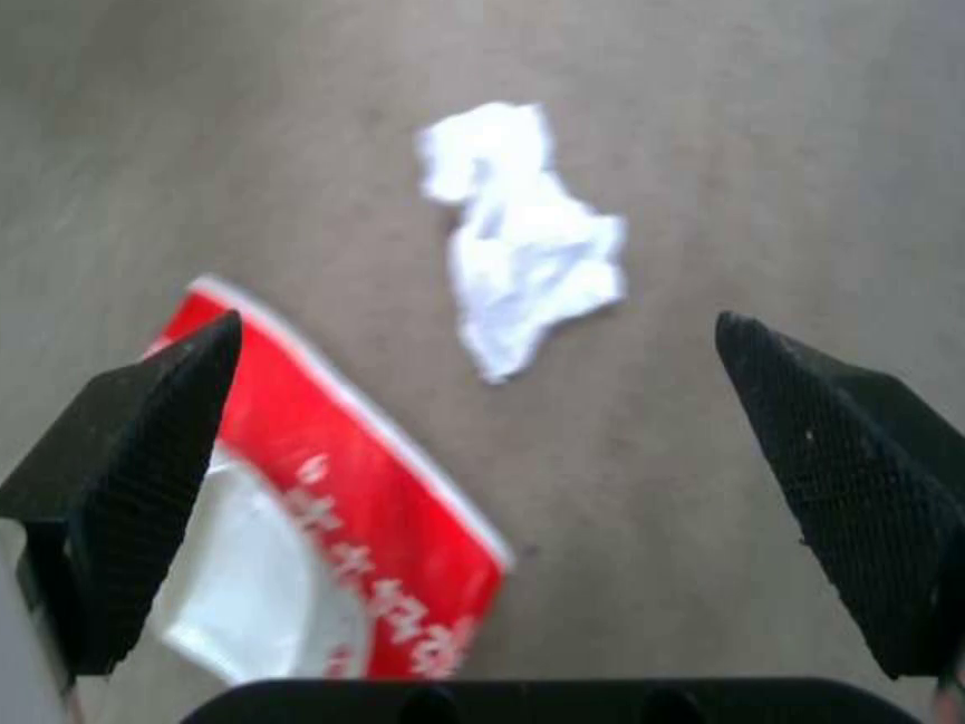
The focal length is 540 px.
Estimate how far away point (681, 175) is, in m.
0.308
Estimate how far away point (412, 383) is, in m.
0.264
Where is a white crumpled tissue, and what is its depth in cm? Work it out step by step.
Location: (518, 235)
Opposite edges: (448, 254), (606, 214)
Size in pixels = sqrt((606 - 448)**2 + (254 - 214)**2) = 163 px
Real size ~ 9.1 cm
Distance from the camera = focal length * real size / size in pixels = 540 * 9.1 / 163 = 30.1 cm
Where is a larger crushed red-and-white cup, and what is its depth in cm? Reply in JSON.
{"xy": [340, 511], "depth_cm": 24.1}
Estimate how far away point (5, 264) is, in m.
0.252
